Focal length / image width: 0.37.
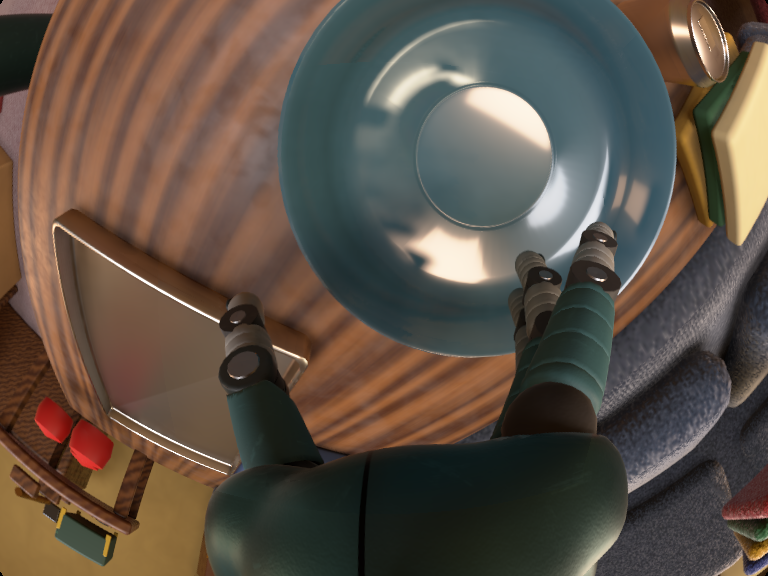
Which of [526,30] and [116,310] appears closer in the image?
[526,30]

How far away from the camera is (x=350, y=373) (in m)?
0.321

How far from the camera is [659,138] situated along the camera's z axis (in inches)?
4.45

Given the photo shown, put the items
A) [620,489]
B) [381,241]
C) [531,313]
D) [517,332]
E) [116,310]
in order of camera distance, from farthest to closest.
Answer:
[116,310], [381,241], [517,332], [531,313], [620,489]

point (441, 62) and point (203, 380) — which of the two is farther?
point (203, 380)

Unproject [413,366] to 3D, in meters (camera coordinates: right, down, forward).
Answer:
(0.034, 0.089, 0.318)

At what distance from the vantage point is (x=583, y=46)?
107 millimetres

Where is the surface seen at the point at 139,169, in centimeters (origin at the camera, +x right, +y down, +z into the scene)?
(-21.7, -10.5, 17.4)

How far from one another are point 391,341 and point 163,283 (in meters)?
0.234

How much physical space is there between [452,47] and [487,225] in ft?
0.447

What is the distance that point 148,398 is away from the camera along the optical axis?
36.4cm

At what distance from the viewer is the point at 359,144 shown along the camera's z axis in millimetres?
165

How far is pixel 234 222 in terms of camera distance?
21.3cm

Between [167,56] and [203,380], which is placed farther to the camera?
[203,380]

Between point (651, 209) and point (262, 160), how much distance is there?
0.970 feet

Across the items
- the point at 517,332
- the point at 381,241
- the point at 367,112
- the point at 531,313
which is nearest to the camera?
the point at 531,313

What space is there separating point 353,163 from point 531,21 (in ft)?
0.508

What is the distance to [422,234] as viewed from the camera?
0.209 meters

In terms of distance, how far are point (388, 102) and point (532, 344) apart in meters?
0.157

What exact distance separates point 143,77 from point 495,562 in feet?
1.013

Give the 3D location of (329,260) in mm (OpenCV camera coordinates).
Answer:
(-31, -16, 163)

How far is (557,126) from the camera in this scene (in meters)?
0.164

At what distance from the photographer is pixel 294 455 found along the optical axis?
67mm
